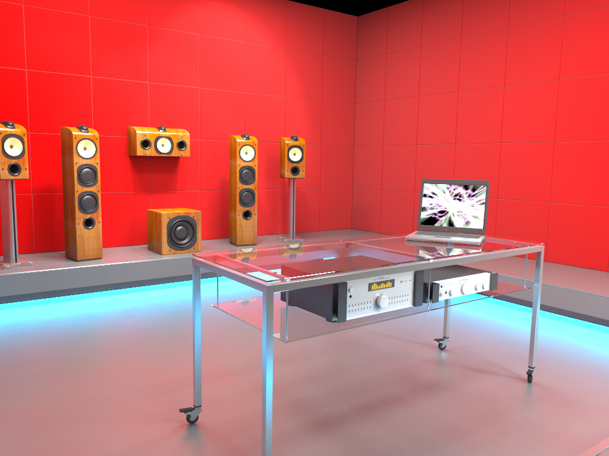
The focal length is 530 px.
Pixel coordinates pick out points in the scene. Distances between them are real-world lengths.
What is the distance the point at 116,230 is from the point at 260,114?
188cm

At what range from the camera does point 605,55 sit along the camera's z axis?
398 cm

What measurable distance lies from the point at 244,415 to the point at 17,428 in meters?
0.88

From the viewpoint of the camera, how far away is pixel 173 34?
491 cm

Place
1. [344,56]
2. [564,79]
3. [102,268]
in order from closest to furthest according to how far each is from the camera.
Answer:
[102,268]
[564,79]
[344,56]

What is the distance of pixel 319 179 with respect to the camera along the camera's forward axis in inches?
240

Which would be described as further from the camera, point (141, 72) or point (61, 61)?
point (141, 72)

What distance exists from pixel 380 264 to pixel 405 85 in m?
4.15

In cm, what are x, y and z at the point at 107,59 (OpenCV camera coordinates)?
(-172, -147, 459)

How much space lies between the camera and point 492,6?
472 centimetres

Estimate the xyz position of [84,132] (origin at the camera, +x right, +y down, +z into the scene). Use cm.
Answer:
(-169, -73, 404)

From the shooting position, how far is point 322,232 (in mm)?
6062

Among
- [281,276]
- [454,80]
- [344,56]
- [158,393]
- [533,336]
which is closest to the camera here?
[281,276]

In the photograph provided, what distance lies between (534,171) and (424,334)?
2068 mm

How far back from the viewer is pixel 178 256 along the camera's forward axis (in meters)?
4.38

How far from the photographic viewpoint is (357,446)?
6.46ft

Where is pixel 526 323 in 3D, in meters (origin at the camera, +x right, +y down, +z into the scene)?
(1.49, 0.64, 3.53)

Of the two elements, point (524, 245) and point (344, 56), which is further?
point (344, 56)

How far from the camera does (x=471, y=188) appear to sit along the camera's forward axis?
265cm

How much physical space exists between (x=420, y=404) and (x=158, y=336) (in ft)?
5.31

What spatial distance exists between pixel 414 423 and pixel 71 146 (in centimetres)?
321

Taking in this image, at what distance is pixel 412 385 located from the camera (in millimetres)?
2522

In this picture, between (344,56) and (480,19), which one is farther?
(344,56)
